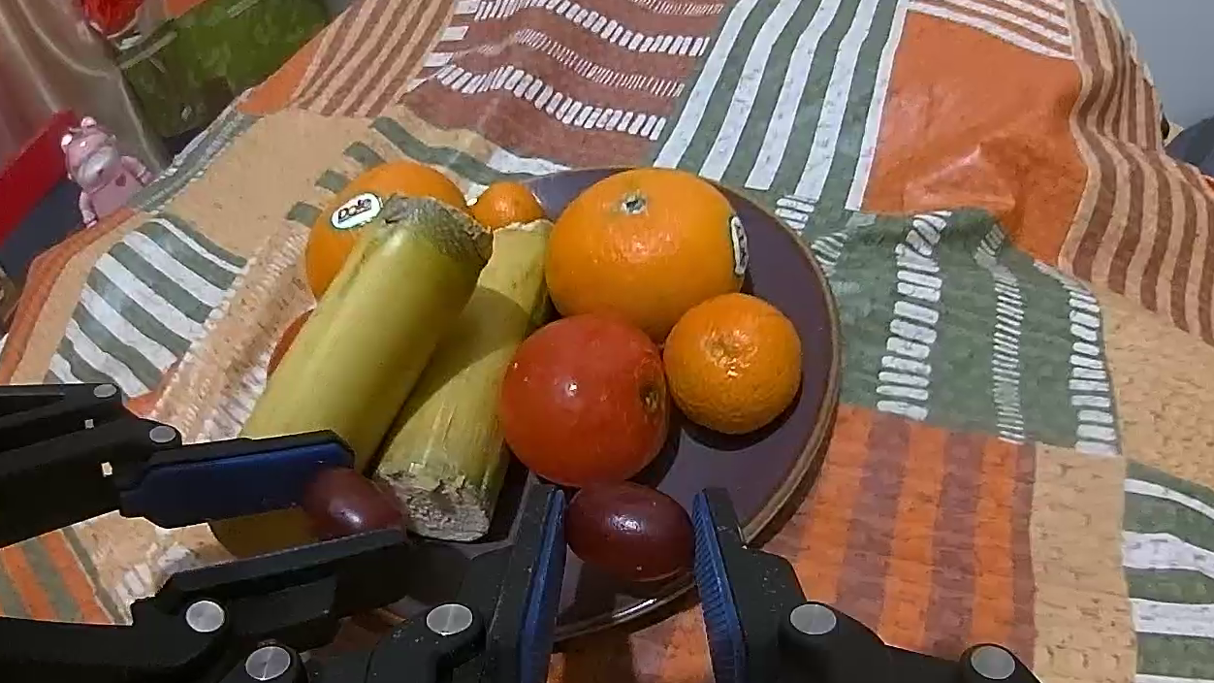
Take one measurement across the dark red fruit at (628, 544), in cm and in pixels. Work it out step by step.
True span ~ 2.1 cm
Edge pixels: (626, 580), (632, 483)
Span in pixels = sqrt((632 - 626)**2 + (580 - 483)**2) = 97 px
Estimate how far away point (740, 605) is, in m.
0.083
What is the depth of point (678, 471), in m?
0.164
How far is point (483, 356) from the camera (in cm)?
16.9
